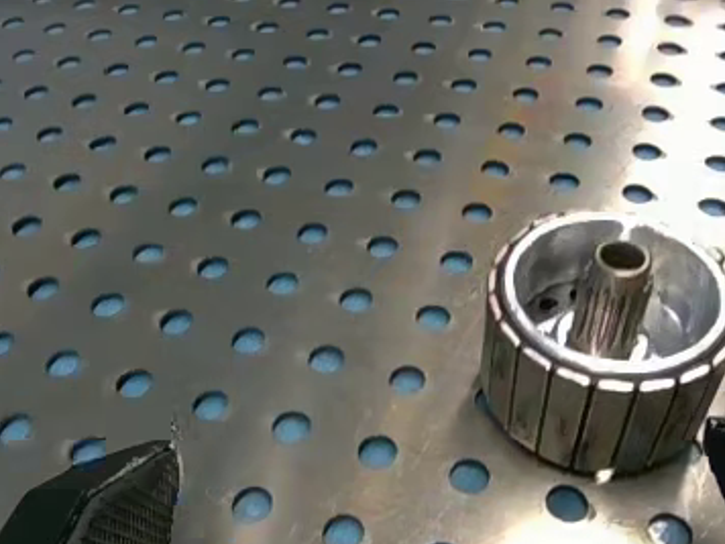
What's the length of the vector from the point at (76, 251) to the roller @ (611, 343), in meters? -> 0.109 m
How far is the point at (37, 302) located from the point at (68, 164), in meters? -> 0.048 m
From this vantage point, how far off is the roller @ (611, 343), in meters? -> 0.115 m
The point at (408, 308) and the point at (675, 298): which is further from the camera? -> The point at (408, 308)
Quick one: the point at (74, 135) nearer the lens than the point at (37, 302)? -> Nope
